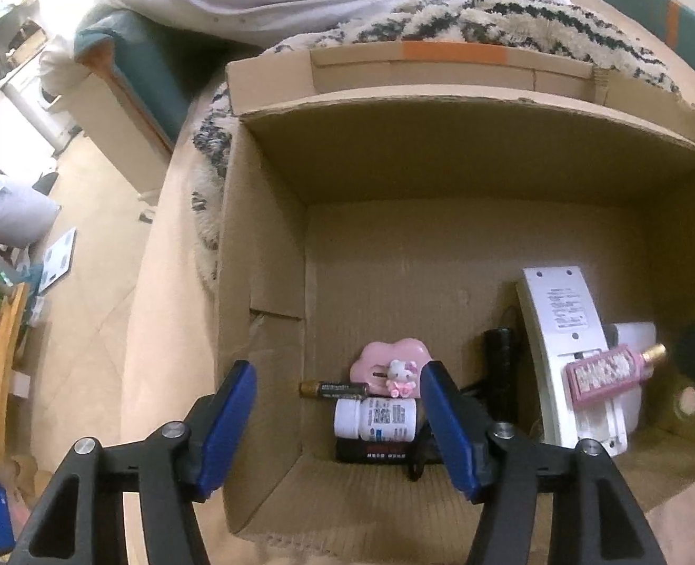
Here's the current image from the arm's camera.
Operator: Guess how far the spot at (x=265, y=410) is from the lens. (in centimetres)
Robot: about 14.6 centimetres
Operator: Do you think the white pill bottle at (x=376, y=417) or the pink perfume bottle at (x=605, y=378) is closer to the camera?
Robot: the pink perfume bottle
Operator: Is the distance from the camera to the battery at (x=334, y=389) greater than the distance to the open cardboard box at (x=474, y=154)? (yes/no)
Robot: yes
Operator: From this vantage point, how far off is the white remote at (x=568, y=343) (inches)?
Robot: about 5.8 inches
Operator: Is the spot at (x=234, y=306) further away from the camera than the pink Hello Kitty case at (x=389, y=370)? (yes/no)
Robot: no
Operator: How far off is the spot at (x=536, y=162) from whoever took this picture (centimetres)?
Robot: about 14.9 centimetres
